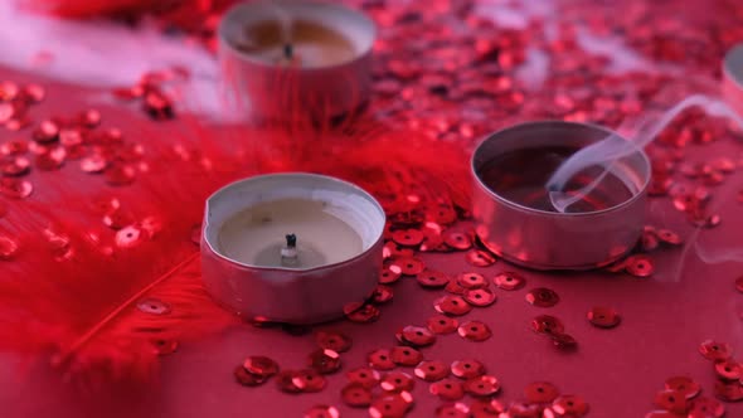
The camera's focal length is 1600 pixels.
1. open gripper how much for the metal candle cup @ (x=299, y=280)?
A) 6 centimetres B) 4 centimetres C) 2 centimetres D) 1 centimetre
B
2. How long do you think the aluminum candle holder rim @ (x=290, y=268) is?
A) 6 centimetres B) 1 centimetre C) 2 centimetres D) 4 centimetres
D
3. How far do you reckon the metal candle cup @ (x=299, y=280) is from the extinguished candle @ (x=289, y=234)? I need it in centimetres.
2 centimetres
